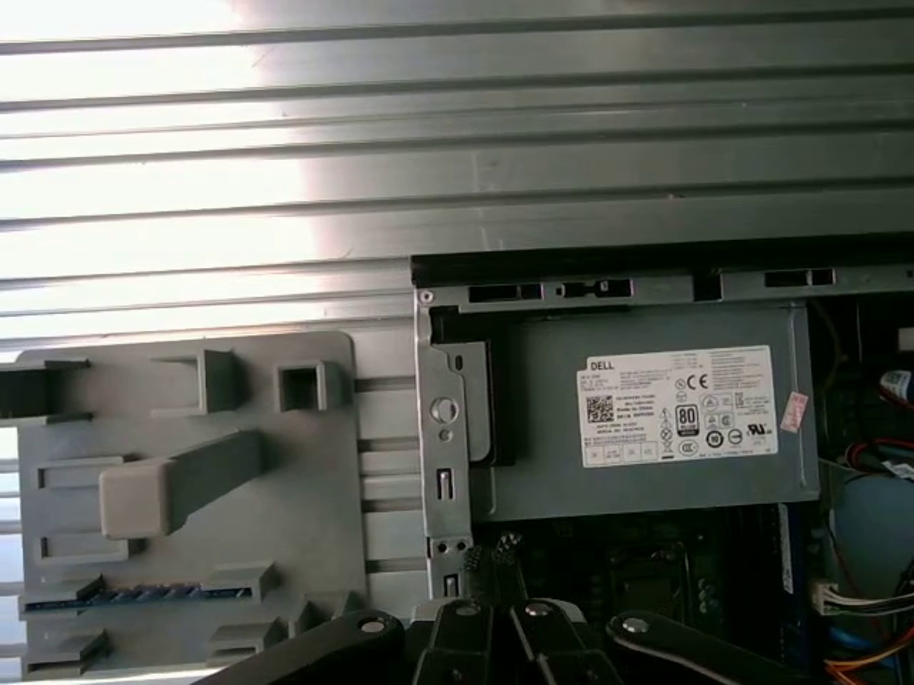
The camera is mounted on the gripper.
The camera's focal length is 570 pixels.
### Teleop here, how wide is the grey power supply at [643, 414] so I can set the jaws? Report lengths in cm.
Something like 8 centimetres.

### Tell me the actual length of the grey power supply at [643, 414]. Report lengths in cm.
It's about 12 centimetres long.

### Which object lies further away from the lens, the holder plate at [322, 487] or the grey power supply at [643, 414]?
the holder plate

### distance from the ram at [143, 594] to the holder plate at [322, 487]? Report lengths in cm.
Roughly 13 centimetres.

